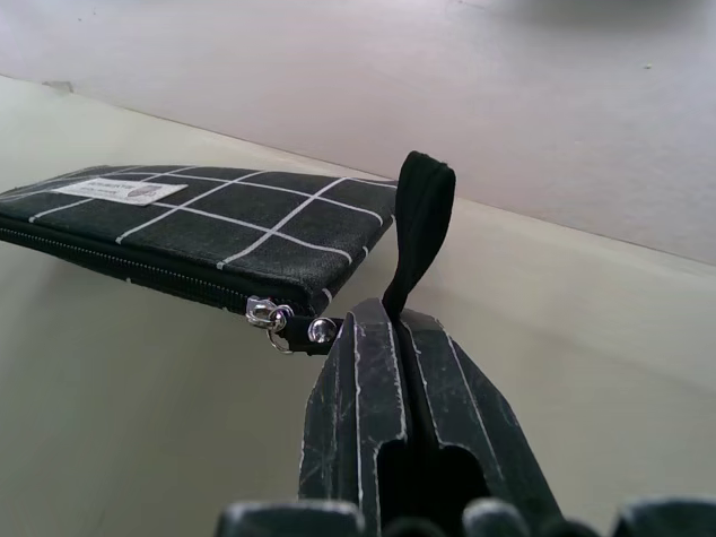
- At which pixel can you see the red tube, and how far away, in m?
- not in frame
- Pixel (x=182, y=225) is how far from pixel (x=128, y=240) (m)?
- 0.016 meters
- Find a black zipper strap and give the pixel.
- (x=419, y=227)
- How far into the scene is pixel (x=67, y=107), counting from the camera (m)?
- 0.324 meters
